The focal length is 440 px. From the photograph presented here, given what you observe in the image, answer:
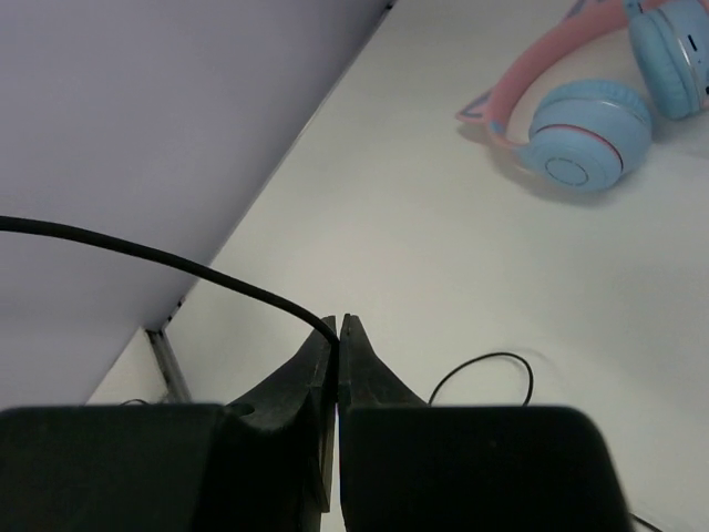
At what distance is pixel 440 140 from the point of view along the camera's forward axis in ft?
1.581

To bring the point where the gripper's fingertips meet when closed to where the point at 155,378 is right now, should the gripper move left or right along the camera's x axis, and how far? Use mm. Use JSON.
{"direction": "left", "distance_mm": 293}

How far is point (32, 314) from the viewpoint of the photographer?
0.650 meters

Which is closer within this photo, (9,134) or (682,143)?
(682,143)

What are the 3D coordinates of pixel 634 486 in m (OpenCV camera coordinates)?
(0.165, 0.128, 0.256)

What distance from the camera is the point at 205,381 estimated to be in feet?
1.872

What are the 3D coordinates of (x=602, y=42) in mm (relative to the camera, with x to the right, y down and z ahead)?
(226, -208, 398)

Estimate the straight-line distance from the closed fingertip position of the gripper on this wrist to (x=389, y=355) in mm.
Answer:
266

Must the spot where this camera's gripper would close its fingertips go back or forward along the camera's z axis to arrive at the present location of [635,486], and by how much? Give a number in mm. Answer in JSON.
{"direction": "forward", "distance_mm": 107}

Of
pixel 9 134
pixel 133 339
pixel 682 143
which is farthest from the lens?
pixel 133 339

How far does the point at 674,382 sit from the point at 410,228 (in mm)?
261

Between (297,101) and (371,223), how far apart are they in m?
0.339

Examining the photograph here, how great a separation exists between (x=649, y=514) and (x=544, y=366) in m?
0.103

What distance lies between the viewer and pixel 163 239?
27.76 inches

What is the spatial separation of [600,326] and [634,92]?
0.528 ft

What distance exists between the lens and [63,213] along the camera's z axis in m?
0.615

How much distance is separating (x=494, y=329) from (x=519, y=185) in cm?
13.6

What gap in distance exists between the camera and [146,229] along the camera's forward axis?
0.685 m

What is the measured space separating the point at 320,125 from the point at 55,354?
554mm

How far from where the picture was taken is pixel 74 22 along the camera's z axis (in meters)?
0.535

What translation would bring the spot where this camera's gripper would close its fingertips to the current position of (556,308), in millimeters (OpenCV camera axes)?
(156, 10, 179)

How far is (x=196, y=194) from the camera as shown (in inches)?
27.61

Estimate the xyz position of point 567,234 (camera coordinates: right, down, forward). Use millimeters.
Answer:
(168, -28, 347)

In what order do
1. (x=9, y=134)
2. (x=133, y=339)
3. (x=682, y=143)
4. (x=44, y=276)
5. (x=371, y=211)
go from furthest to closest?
(x=133, y=339) > (x=44, y=276) > (x=9, y=134) > (x=371, y=211) > (x=682, y=143)

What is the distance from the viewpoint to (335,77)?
2.421 ft

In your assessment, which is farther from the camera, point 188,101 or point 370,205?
point 188,101

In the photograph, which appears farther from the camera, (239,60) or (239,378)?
(239,60)
